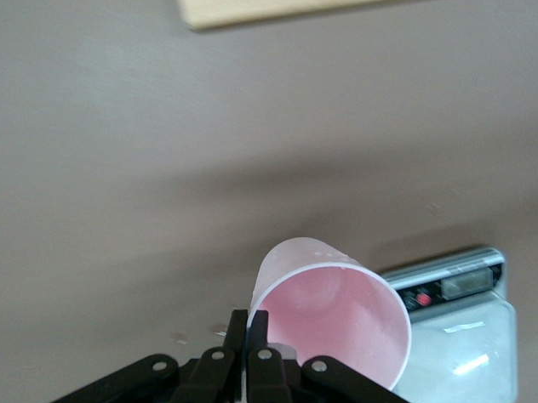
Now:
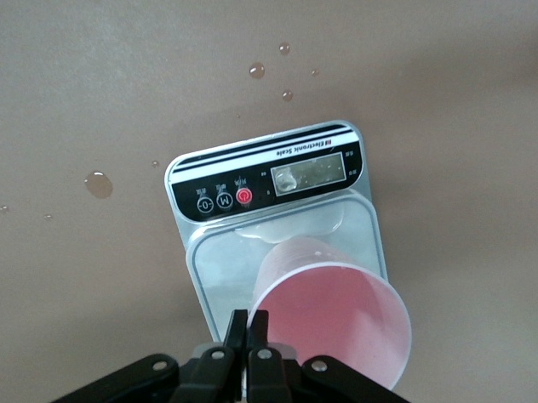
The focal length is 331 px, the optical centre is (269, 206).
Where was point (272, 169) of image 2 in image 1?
[443, 280]
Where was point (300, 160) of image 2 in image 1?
[462, 274]
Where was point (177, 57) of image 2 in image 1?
[383, 202]
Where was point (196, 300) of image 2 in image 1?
hidden
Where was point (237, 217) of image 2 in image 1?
[417, 314]
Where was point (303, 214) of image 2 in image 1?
[463, 312]
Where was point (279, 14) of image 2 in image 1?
[454, 172]
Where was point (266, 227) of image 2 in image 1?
[438, 321]
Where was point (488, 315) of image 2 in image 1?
out of view
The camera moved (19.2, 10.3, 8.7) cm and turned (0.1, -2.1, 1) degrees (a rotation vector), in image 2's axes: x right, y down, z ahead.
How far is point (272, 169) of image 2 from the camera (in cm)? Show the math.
In image 1: (443, 280)
Lens distortion: small
Without the rotation = (443, 280) rotated by (-0.1, 2.1, -1) degrees = (460, 279)
Shift in x = 460 - 272 = 188 px
Pixels from centre = 460 - 269 = 191 px
Depth = (focal length × move right - pixels from centre × move ahead) / shift = (331 × 19.2 - 191 × 8.7) / 188 = (6355.2 - 1661.7) / 188 = 4693.5 / 188 = 25.0 cm
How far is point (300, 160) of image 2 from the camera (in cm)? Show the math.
In image 1: (462, 274)
Lens distortion: small
Without the rotation = (462, 274) rotated by (-0.1, 2.1, -1) degrees = (480, 273)
Shift in x = 480 - 300 = 180 px
Pixels from centre = 480 - 269 = 211 px
Depth = (focal length × move right - pixels from centre × move ahead) / shift = (331 × 19.2 - 211 × 8.7) / 180 = (6355.2 - 1835.7) / 180 = 4519.5 / 180 = 25.1 cm
